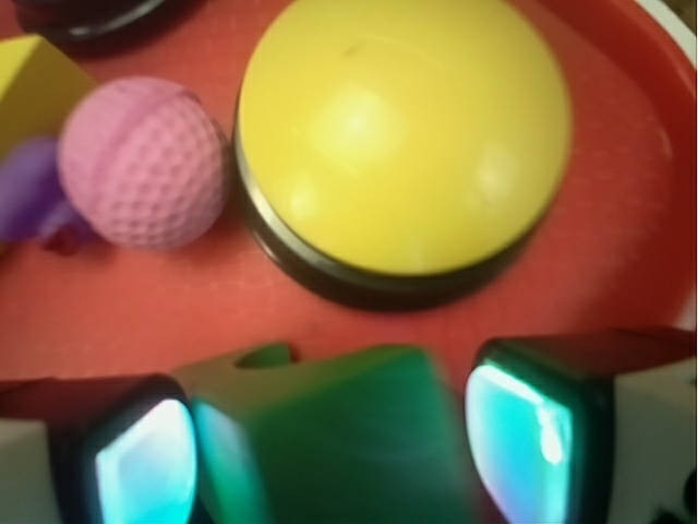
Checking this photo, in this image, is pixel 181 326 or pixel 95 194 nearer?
pixel 95 194

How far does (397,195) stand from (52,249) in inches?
3.62

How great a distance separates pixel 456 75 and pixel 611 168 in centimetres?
7.1

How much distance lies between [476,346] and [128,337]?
0.102 m

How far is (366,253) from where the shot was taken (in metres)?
0.070

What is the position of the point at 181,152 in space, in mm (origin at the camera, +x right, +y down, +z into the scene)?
(-31, -24, 74)

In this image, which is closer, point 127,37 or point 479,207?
point 479,207

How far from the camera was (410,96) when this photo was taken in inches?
2.73

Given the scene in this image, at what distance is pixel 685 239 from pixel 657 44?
0.211 feet

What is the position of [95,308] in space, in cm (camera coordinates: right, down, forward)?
(-7.3, 1.3, 10.8)

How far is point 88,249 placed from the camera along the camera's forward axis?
11.0 cm

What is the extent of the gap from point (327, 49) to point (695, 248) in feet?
0.395

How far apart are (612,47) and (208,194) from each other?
0.137m

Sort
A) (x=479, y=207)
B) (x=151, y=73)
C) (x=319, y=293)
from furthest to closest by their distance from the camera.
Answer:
1. (x=151, y=73)
2. (x=319, y=293)
3. (x=479, y=207)

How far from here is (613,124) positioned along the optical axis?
0.106 metres

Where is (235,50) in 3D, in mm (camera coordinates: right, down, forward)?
(-32, -71, 114)

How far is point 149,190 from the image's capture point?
0.240 ft

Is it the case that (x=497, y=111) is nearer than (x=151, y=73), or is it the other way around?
(x=497, y=111)

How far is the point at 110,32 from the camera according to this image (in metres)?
0.105

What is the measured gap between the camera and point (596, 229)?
0.103 metres

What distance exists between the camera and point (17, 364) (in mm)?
107

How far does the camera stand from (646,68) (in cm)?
10.5

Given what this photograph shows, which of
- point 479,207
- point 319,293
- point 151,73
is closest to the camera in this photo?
point 479,207
